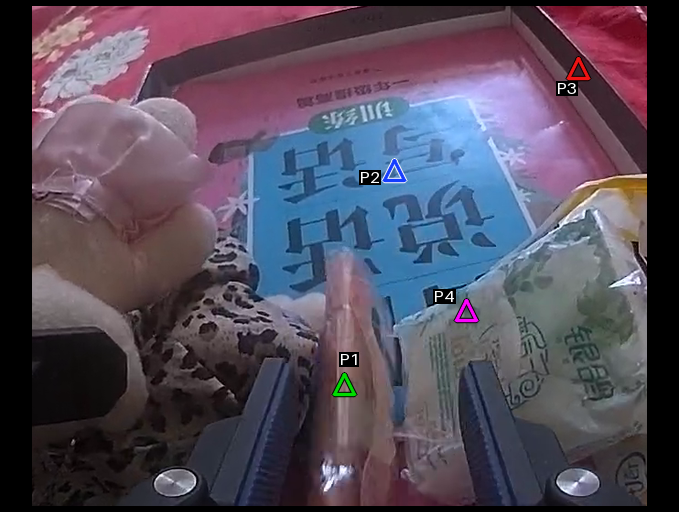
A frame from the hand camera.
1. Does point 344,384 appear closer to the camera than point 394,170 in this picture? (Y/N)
Y
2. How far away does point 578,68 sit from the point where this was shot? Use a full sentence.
In camera coordinates, point 578,68 has a depth of 23.9 centimeters.
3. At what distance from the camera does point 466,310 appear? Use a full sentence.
Along the camera's viewing axis, point 466,310 is 15.0 centimeters out.
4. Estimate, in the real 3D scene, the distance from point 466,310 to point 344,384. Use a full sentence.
The Euclidean distance from point 466,310 to point 344,384 measures 4.0 centimeters.
